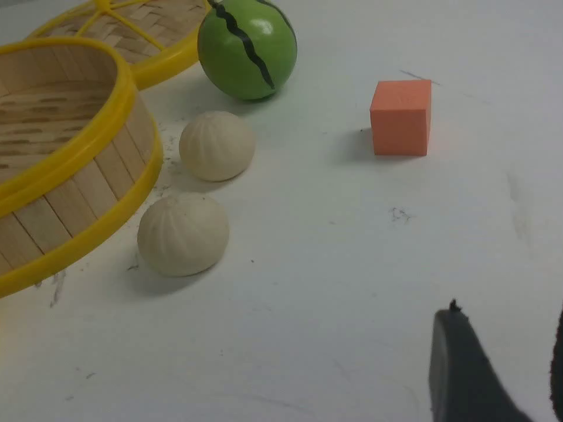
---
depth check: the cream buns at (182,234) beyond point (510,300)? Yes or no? Yes.
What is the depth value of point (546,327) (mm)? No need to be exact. Roughly 232 mm.
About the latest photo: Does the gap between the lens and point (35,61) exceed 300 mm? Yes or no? Yes.
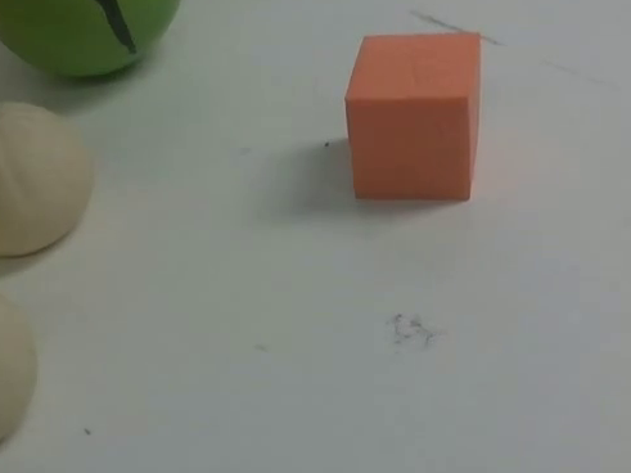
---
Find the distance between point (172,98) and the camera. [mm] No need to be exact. Roughly 413 mm.
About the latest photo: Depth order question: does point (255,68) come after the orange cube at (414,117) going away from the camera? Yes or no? Yes.
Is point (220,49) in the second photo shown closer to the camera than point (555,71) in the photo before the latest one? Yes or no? No.
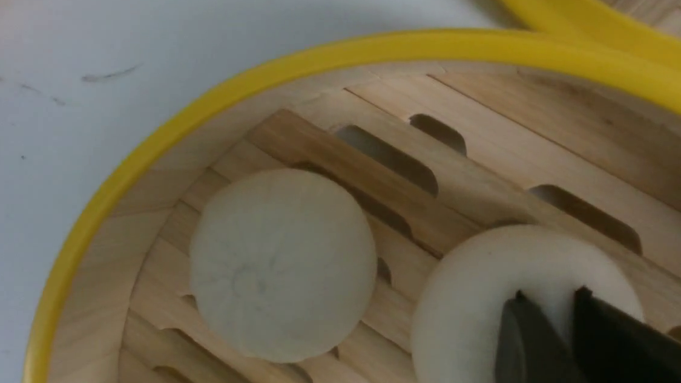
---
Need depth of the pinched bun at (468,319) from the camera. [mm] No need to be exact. Roughly 129 mm.
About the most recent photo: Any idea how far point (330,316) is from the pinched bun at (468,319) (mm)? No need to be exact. Roughly 37 mm.
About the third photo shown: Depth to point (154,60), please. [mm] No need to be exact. Roughly 231 mm.
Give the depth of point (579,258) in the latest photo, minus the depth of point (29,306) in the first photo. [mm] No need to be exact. -191 mm.
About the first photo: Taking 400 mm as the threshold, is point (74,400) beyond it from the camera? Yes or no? No.
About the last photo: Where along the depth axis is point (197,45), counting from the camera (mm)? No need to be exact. Roughly 224 mm.
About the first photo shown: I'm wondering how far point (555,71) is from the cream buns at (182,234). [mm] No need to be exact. Roughly 280 mm.
